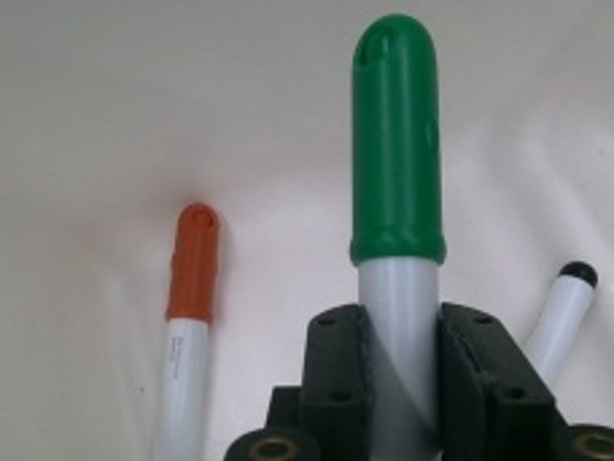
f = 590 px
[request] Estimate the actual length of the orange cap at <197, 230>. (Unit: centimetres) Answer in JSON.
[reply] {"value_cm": 4.2}
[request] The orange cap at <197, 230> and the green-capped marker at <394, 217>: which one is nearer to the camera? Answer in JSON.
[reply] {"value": "green-capped marker"}
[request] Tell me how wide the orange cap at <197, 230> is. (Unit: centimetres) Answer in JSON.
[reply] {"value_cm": 1.6}
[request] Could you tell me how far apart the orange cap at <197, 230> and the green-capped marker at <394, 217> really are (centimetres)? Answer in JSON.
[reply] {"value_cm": 13.8}
